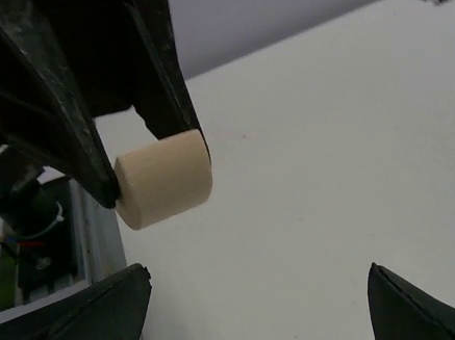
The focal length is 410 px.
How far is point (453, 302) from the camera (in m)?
0.360
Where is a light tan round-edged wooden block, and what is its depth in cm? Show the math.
Position in the image: (165, 177)
Edges: (121, 195), (210, 162)
Size in the image = √((210 − 121)² + (195 − 162)²) = 95 px
Actual size ≈ 3.2 cm
Depth = focal length × actual size ÷ size in the image = 410 × 3.2 ÷ 95 = 13.8 cm
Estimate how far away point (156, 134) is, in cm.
18.7
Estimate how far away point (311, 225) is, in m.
0.457
